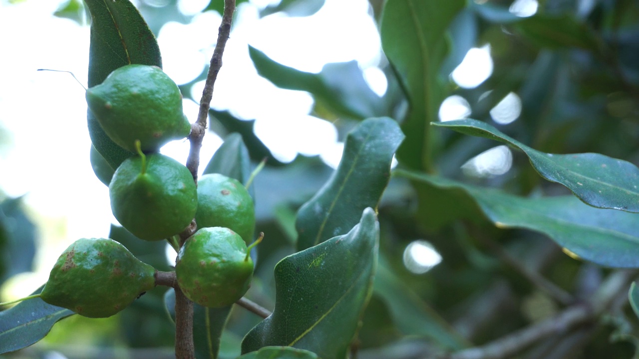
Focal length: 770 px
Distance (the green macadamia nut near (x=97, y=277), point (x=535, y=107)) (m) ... 0.36
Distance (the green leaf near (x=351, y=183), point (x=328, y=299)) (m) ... 0.07
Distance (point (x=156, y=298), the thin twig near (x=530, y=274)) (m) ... 0.22
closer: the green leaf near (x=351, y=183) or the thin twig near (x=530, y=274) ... green leaf
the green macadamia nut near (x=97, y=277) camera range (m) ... 0.24
